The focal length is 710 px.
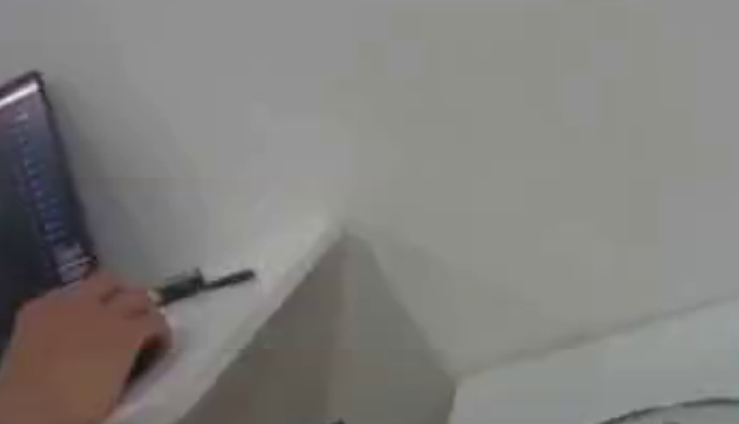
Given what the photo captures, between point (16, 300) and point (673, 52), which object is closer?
point (673, 52)

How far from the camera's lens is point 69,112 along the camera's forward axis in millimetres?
795

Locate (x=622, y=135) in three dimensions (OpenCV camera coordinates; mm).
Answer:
(233, -70, 635)

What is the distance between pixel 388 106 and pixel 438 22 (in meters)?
0.09

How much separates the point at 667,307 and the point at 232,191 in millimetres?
460

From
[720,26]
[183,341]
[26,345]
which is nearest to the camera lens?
[26,345]

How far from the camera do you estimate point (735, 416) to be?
47.8 centimetres

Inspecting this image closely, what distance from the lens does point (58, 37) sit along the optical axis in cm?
77.4

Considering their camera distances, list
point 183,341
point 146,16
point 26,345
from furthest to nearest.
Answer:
point 146,16, point 183,341, point 26,345

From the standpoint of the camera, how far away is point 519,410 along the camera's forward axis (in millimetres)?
632

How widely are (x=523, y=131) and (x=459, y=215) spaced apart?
10.4cm

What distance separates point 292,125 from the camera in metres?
0.73

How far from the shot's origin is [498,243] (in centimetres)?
69.7

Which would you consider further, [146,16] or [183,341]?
[146,16]

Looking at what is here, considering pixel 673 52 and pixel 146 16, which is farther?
pixel 146 16

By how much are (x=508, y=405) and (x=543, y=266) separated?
14.2cm

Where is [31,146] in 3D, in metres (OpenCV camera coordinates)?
(-0.341, -0.064, 0.776)

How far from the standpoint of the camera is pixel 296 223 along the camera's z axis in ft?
2.48

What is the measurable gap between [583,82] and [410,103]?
16.3 cm

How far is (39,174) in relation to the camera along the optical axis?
0.77 meters

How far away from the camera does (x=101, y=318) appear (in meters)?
0.49

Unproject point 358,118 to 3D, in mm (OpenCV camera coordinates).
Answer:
(-7, -89, 705)

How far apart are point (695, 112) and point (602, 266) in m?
0.17
